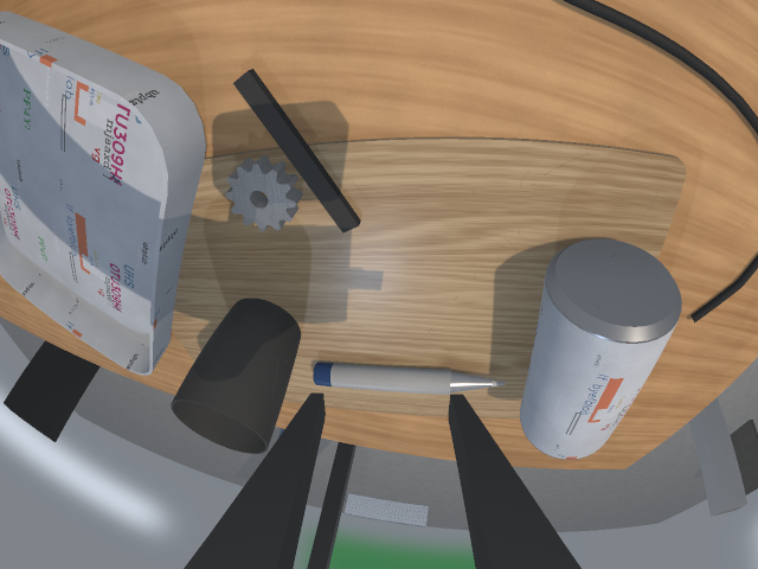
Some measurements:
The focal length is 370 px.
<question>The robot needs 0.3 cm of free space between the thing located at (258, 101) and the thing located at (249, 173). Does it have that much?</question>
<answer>Yes.</answer>
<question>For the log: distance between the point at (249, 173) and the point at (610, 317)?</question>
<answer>16.6 cm.</answer>
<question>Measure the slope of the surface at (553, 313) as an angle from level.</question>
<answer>72°.</answer>
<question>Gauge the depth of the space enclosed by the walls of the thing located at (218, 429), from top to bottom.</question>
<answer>7.9 cm.</answer>
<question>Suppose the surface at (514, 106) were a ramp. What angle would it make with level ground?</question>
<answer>0°.</answer>
